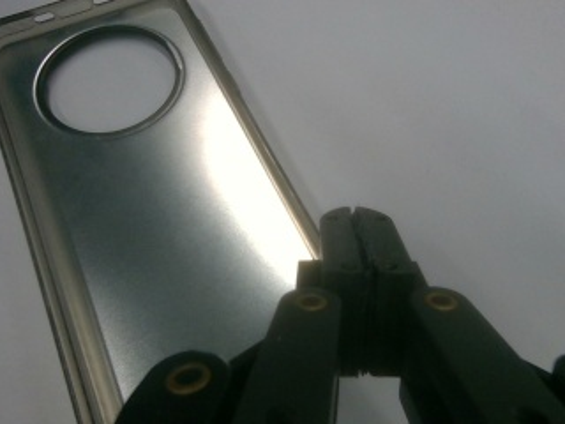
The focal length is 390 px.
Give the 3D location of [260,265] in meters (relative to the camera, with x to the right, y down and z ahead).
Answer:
(-0.006, 0.016, 0.113)

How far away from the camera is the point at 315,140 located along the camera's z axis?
14.4cm

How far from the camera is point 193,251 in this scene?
11.7 centimetres

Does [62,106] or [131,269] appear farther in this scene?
[62,106]

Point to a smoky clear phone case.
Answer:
(138, 202)

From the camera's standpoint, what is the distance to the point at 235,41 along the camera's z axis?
167 mm

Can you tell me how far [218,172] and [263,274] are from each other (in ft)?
0.154

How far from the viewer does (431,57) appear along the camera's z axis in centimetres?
15.8

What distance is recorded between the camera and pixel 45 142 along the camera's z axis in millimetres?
150

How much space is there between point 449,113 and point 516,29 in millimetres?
61

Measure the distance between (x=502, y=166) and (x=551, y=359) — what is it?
67 millimetres

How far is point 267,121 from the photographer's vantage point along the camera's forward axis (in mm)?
149

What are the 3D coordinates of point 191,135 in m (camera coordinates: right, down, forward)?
(-0.034, -0.029, 0.148)

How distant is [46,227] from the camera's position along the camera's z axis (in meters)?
0.136

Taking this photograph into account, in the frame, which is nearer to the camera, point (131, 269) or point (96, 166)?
point (131, 269)

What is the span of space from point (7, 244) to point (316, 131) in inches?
4.41

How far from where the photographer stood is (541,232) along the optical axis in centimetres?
12.4

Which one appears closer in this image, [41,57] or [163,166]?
[163,166]
